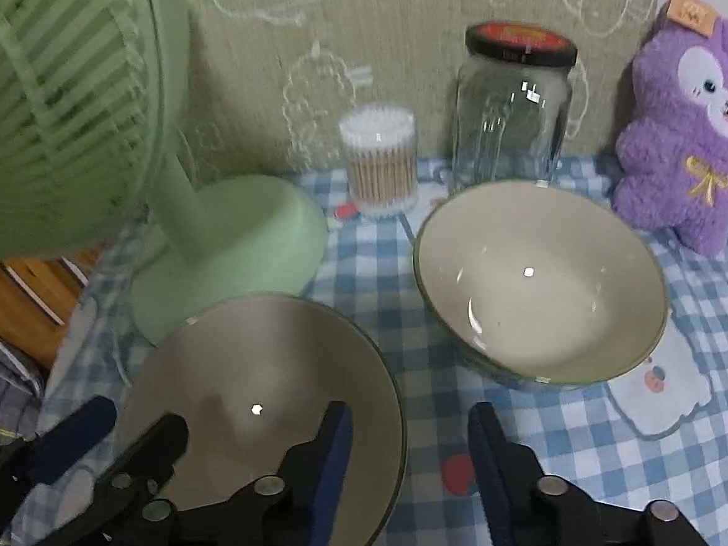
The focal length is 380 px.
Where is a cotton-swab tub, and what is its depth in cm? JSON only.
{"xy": [378, 164], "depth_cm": 24.5}
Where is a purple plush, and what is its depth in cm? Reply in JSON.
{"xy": [698, 126], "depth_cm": 19.4}
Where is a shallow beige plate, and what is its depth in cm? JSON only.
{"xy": [264, 362], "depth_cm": 16.5}
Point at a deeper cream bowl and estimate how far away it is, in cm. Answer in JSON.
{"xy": [537, 288], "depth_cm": 20.8}
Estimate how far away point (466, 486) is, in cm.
17.6
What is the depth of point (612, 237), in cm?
18.6
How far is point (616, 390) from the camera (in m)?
0.200
